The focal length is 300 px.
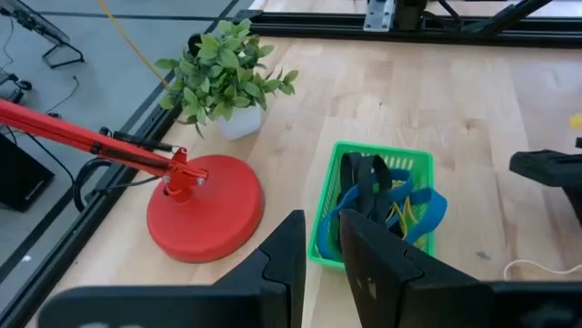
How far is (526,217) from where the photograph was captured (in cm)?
33.1

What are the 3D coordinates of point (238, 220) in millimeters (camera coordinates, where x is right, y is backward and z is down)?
(-63, -341, 62)

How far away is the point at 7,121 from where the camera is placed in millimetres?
255

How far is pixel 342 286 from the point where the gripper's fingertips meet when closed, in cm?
22.9

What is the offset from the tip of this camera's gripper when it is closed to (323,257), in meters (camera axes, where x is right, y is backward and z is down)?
(0.018, -0.173, 0.067)

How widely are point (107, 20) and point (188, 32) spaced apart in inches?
40.50

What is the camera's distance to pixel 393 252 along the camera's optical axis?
71mm

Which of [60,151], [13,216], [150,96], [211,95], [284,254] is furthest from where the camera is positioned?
[150,96]

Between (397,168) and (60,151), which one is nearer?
(397,168)

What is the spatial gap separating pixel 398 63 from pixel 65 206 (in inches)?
65.86

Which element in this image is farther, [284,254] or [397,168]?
[397,168]

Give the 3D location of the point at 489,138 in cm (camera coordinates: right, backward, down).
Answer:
(27.3, -40.6, -4.1)

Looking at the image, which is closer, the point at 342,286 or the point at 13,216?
the point at 342,286

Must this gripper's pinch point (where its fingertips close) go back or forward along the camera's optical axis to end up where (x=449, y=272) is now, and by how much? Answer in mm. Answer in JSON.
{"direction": "back", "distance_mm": 48}

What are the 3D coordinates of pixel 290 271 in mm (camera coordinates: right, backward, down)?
(-1, -63, 22)

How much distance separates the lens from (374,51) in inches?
22.28

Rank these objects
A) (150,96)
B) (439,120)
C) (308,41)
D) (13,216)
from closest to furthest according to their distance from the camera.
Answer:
(439,120)
(308,41)
(13,216)
(150,96)

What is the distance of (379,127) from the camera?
0.442 m

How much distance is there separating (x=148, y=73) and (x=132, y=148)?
7.348ft

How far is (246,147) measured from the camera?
17.57 inches

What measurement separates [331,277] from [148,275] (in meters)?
0.209

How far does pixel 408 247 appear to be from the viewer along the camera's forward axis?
2.92 inches

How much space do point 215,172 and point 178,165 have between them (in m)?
0.072

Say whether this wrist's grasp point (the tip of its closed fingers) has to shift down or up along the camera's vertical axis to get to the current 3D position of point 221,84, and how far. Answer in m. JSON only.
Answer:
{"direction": "up", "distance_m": 0.122}

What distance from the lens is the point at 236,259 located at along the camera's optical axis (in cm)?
33.9

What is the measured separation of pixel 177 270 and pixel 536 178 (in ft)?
1.234

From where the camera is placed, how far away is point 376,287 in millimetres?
72
